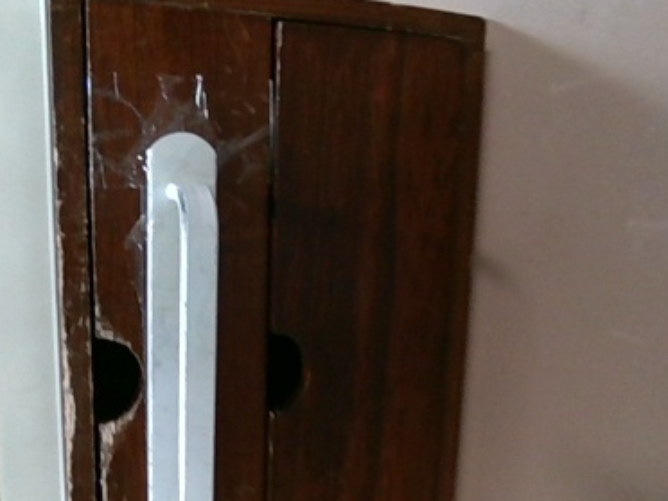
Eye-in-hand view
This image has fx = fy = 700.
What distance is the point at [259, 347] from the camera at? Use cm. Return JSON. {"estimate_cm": 32.9}
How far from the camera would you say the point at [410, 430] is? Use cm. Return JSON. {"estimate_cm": 37.4}
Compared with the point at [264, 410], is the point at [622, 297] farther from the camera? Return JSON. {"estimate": false}
